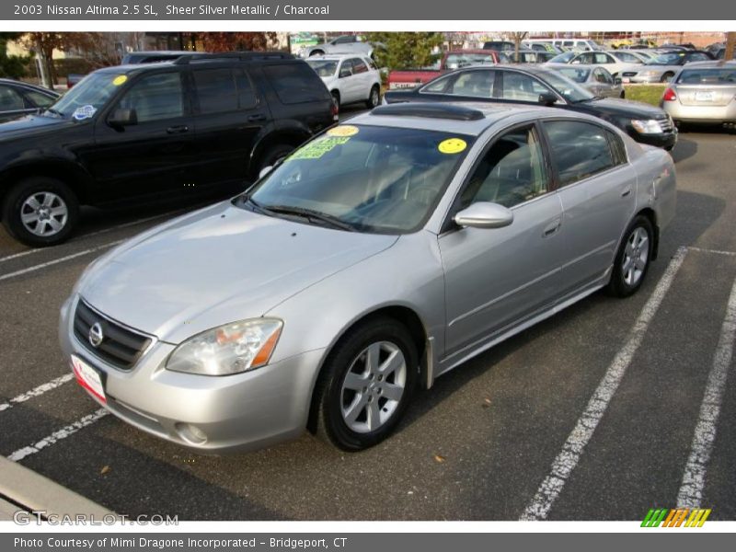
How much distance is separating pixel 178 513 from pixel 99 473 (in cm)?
53

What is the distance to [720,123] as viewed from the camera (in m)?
13.6

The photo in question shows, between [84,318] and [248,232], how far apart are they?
3.08 feet

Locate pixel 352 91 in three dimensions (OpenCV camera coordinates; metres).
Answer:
(-0.44, -5.35, 18.80)

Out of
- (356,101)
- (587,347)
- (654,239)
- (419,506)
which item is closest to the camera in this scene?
(419,506)

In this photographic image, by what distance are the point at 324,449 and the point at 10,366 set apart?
2.27m

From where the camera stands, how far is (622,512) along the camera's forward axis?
2.80 metres

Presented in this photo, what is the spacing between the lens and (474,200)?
3.66 meters

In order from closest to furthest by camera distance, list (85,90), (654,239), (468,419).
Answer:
(468,419) → (654,239) → (85,90)

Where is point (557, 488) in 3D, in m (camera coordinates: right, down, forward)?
(0.87, 0.97, 2.96)

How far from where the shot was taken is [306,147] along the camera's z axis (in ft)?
14.6

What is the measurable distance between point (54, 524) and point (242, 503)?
0.76 meters

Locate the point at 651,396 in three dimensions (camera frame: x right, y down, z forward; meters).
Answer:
(1.65, 0.70, 3.76)

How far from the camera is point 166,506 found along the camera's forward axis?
286 cm

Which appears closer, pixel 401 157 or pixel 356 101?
pixel 401 157

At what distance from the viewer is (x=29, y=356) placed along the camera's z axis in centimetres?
428

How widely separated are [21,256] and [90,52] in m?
23.4

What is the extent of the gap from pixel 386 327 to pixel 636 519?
1.36 metres

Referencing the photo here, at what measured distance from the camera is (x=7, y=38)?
23859 mm

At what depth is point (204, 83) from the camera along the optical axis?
304 inches

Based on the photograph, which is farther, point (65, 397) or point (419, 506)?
point (65, 397)

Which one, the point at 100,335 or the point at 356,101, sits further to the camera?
the point at 356,101

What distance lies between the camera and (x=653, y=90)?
1925 centimetres
